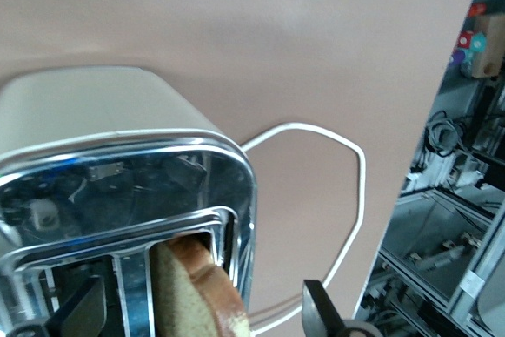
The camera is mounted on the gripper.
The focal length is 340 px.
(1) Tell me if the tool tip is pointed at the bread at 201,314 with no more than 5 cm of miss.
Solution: Yep
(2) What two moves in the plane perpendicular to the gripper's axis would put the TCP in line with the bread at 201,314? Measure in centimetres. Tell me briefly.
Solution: You'd move 0.4 cm left and 2.3 cm down.
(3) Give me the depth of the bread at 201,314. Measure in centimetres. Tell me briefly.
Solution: Somewhere near 18.1 cm.
